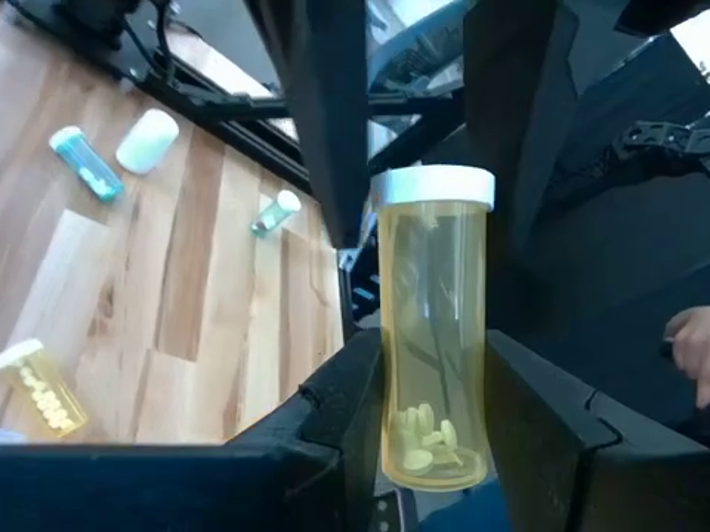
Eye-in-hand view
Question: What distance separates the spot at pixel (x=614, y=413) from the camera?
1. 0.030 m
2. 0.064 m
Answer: 2

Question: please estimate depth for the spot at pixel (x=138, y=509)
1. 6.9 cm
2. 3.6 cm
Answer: 2

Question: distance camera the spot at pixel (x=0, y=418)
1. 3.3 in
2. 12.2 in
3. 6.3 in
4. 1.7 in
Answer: 2

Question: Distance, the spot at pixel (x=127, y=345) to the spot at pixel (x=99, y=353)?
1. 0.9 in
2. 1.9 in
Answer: 1

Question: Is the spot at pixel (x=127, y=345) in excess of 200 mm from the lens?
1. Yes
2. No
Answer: 1

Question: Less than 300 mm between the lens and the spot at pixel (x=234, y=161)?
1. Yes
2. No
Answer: 2

